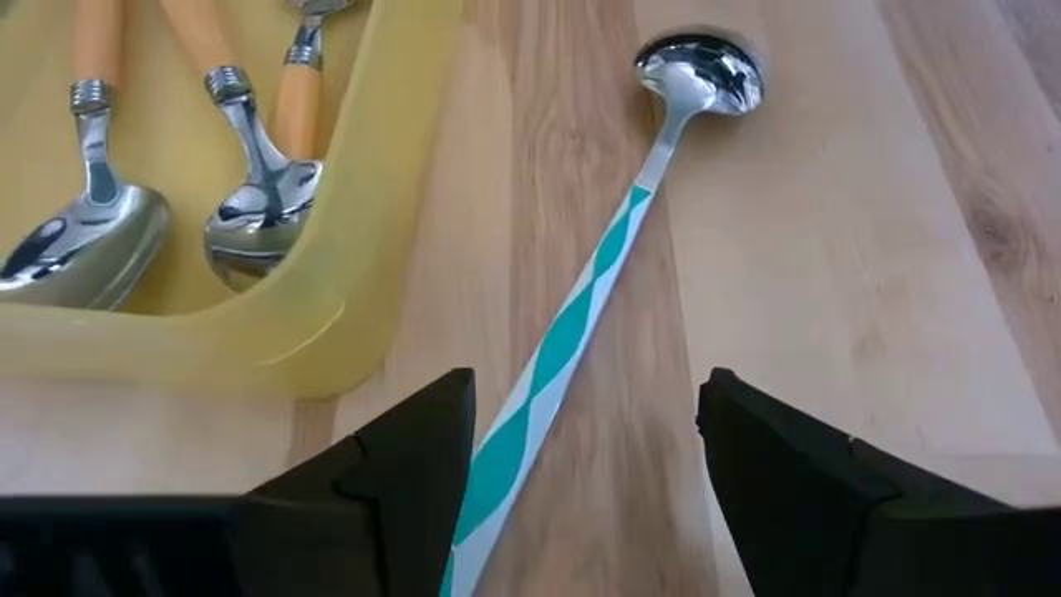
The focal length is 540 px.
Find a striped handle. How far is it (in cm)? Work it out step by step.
Pixel: (503, 461)
Opposite edges: (519, 379), (563, 399)
Size in the image = √((563 - 519)² + (399 - 379)²) = 48 px
Physical size ≈ 1.1 cm
Distance = focal length × physical size / size in the image = 540 × 1.1 / 48 = 12.4 cm
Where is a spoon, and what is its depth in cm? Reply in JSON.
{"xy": [698, 68], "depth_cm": 16.7}
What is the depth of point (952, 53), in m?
0.185
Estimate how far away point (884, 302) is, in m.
0.146
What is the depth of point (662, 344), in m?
0.142
